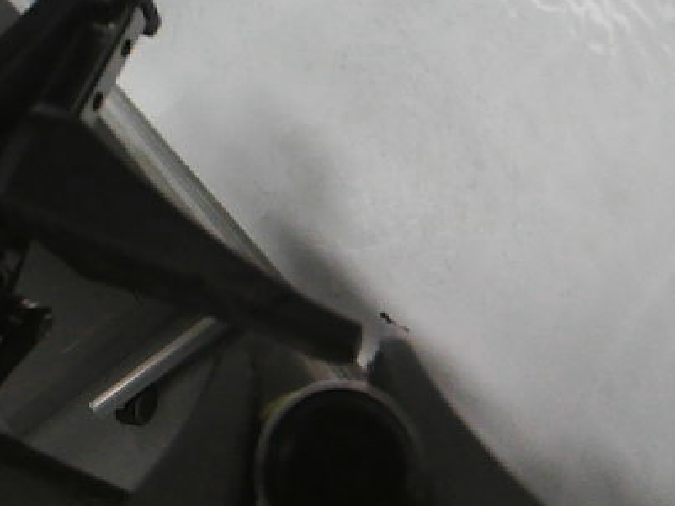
Input: Of the spot at x=509, y=379 and the spot at x=31, y=32, which one is farther from the camera? Answer in a sentence.
Output: Of the spot at x=31, y=32 and the spot at x=509, y=379, the camera is farther from the spot at x=509, y=379.
Input: I'd like the distance from the camera to the spot at x=9, y=310. Round it. Answer in a sentence.
Output: In this image, the depth of the spot at x=9, y=310 is roughly 20 cm.
Input: Compute the depth of the spot at x=123, y=106 in camera coordinates. Round it. Answer in a sentence.
Output: Looking through the camera, the spot at x=123, y=106 is about 39 cm away.
